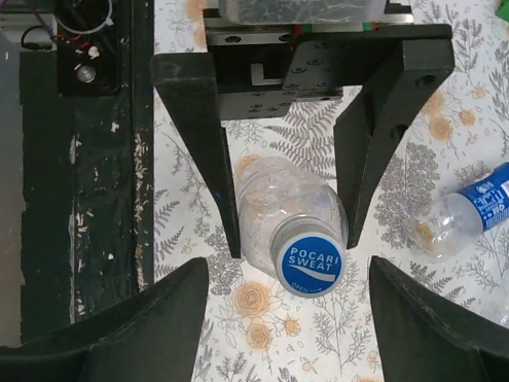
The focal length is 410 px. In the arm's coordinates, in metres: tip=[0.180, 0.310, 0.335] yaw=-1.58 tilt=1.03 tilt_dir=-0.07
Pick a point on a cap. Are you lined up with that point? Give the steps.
Cap: pixel (306, 250)
Spot straight below the gripper: (285, 266)
Error right in the picture ≈ 0.009 m
Error up in the picture ≈ 0.006 m
Picture right, in the arm's axes = (cos(yaw), sin(yaw)) = (cos(-1.58), sin(-1.58)) = (-0.009, -1.000)
Picture up, in the arm's axes = (-sin(yaw), cos(yaw)) = (1.000, -0.009)
Move = error right · picture right + error up · picture up = 0.009 · (-0.009, -1.000) + 0.006 · (1.000, -0.009) = (0.006, -0.009) m
New position = tip + move = (0.180, 0.310) + (0.006, -0.009) = (0.186, 0.301) m
Length of the move = √(0.006² + (-0.009)²) = 0.011 m
Lined up (within 0.02 m)? 0.011 < 0.02, so yes
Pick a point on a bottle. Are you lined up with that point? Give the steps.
Bottle: pixel (450, 223)
Spot straight below the gripper: (285, 266)
Error right in the picture ≈ 0.206 m
Error up in the picture ≈ 0.054 m
Picture right, in the arm's axes = (cos(yaw), sin(yaw)) = (cos(-1.58), sin(-1.58)) = (-0.009, -1.000)
Picture up, in the arm's axes = (-sin(yaw), cos(yaw)) = (1.000, -0.009)
Move = error right · picture right + error up · picture up = 0.206 · (-0.009, -1.000) + 0.054 · (1.000, -0.009) = (0.052, -0.206) m
New position = tip + move = (0.180, 0.310) + (0.052, -0.206) = (0.232, 0.104) m
Length of the move = √(0.052² + (-0.206)²) = 0.212 m
Lined up (within 0.02 m)? 0.212 ≥ 0.02, so no
